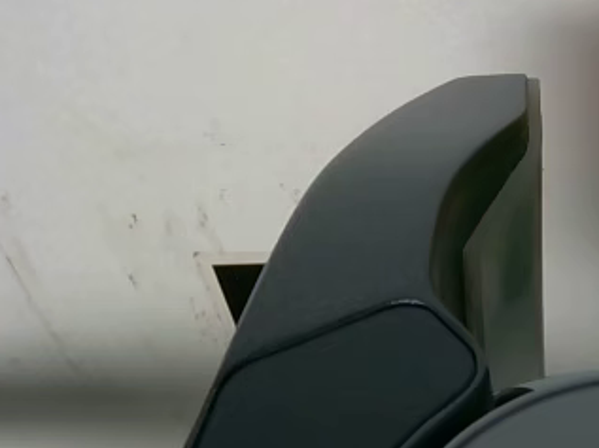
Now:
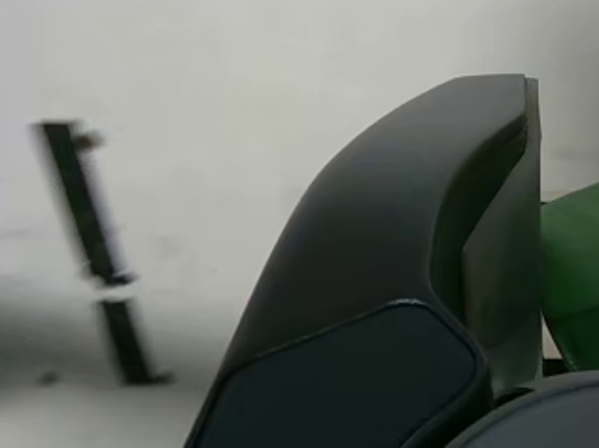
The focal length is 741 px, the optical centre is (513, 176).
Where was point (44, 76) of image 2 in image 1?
out of view
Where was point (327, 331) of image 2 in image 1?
on the gripper
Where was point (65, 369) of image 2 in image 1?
out of view
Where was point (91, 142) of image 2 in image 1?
out of view
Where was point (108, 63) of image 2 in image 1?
out of view
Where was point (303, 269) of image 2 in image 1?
on the gripper
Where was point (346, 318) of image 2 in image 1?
on the gripper
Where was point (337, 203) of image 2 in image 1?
on the gripper
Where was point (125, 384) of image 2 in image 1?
out of view
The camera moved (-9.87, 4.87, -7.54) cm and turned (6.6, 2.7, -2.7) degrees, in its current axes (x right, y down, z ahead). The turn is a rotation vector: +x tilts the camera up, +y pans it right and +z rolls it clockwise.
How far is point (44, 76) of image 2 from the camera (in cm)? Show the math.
In image 1: out of view, so can't triangulate
Depth ≈ 31.8 cm
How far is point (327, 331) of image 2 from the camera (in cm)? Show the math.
In image 1: it moves with the camera, so can't triangulate
Depth ≈ 7.4 cm
